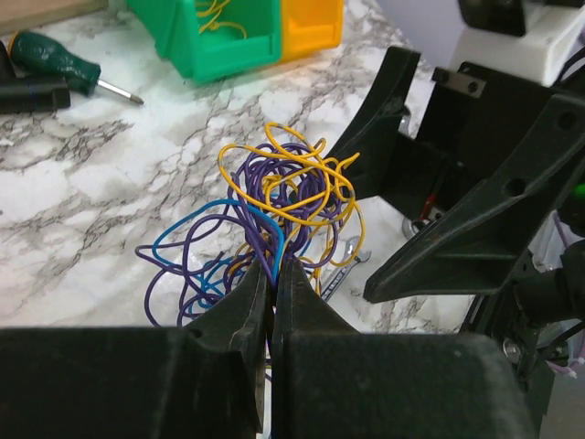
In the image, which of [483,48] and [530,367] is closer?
[483,48]

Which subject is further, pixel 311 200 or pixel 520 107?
pixel 520 107

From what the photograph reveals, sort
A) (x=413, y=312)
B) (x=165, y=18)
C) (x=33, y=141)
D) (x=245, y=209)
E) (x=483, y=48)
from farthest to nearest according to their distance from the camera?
(x=413, y=312) > (x=165, y=18) > (x=33, y=141) > (x=483, y=48) > (x=245, y=209)

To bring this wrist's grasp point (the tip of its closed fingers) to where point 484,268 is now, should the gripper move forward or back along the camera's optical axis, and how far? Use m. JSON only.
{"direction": "forward", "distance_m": 0.043}

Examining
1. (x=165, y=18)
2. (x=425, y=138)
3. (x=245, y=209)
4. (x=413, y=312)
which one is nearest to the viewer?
(x=245, y=209)

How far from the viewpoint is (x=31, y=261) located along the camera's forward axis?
0.239m

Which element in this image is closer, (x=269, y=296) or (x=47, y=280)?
(x=269, y=296)

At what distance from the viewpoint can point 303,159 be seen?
155 millimetres

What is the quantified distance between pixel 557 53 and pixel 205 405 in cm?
21.8

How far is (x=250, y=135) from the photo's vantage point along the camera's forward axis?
0.378m

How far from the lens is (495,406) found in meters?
0.029

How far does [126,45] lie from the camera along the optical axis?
13.74 inches

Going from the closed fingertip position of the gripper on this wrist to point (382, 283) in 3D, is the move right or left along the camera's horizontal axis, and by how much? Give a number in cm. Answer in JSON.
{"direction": "right", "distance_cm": 4.7}

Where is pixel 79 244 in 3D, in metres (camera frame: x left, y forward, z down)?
(0.156, 0.257, 0.015)

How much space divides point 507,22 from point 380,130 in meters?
0.083

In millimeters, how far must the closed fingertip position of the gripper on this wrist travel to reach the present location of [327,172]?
47

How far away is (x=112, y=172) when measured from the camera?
29.0 cm

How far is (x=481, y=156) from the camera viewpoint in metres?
0.193

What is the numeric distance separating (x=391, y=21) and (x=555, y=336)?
0.580 metres

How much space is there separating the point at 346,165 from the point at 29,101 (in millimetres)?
242

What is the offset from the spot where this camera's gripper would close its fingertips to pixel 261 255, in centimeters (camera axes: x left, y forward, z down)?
(0.6, -1.6, -0.7)

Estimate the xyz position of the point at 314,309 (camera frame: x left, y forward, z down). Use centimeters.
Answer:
(-0.5, 8.9, 2.1)

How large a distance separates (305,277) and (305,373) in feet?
0.286

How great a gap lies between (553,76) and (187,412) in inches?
8.71

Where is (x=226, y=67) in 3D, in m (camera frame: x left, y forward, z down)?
(0.069, 0.357, -0.157)

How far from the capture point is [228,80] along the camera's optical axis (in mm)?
396

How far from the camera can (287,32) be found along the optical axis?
1.309ft
